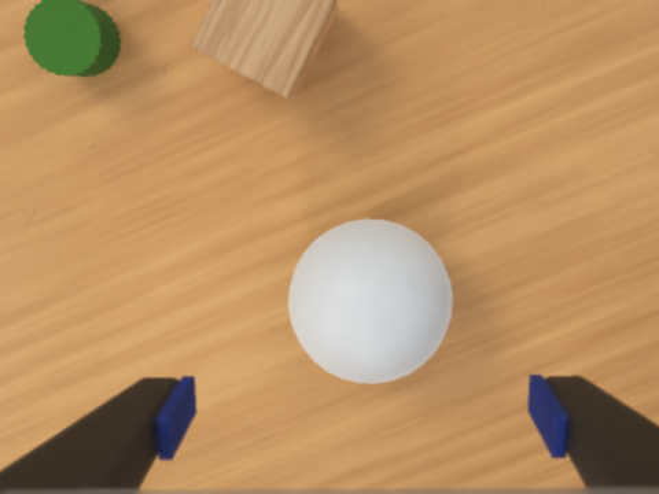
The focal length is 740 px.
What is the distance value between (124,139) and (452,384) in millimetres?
156

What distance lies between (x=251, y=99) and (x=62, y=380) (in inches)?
5.24

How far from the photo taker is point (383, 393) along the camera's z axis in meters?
0.291

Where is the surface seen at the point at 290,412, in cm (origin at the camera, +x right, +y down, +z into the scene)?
(-1.5, 6.6, 29.4)

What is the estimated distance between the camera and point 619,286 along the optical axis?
0.913ft

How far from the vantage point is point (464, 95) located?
0.869ft

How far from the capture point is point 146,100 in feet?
0.882

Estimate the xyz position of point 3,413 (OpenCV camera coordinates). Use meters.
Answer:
(-0.129, 0.066, 0.297)

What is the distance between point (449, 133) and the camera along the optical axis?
268mm

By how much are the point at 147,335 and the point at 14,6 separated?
0.128m

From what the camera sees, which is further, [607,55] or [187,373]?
[187,373]

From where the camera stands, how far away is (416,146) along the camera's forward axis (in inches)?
10.60

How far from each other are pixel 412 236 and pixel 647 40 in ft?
0.369

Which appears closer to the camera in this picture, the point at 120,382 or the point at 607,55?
the point at 607,55

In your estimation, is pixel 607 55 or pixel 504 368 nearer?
pixel 607 55

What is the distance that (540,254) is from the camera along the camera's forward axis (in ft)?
0.908

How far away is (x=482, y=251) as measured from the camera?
0.277m

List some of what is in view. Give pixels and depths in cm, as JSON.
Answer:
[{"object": "cap", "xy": [72, 37], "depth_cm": 24.4}, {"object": "ball", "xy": [370, 301], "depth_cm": 22.5}, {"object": "block", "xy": [267, 39], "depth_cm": 23.0}]
